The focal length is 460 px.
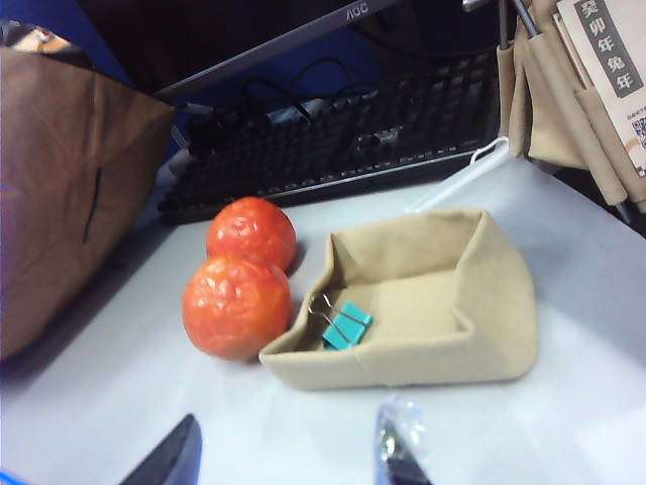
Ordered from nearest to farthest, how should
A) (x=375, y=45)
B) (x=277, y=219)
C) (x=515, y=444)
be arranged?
(x=515, y=444) < (x=277, y=219) < (x=375, y=45)

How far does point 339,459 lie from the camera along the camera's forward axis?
24.1 centimetres

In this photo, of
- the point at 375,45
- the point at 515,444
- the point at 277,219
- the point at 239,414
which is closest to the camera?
the point at 515,444

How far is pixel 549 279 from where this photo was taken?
0.269 m

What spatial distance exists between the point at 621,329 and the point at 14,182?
1.513 feet

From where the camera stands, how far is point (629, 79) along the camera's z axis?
267mm

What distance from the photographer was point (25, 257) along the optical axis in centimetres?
42.0

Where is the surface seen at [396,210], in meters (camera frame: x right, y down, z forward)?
(0.059, -0.027, 0.401)

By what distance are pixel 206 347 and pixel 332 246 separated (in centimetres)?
11.0

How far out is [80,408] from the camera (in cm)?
38.2

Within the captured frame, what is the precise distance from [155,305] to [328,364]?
0.281m

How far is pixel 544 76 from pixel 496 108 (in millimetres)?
122

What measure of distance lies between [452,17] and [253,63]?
22.9cm

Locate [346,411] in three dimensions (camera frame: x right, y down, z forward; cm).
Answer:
(1.0, 9.7, 26.2)

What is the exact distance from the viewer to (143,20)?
53.3cm

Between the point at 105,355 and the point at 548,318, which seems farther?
the point at 105,355

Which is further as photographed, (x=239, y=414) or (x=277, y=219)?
(x=277, y=219)

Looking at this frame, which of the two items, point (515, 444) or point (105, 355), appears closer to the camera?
point (515, 444)

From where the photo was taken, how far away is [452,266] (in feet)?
0.998

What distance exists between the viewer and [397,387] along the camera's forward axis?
25.8 centimetres

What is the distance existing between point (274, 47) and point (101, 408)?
1.277 feet

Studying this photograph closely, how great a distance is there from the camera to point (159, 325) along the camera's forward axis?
427mm

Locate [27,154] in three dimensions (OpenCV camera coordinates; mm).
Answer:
(-267, -77, 409)
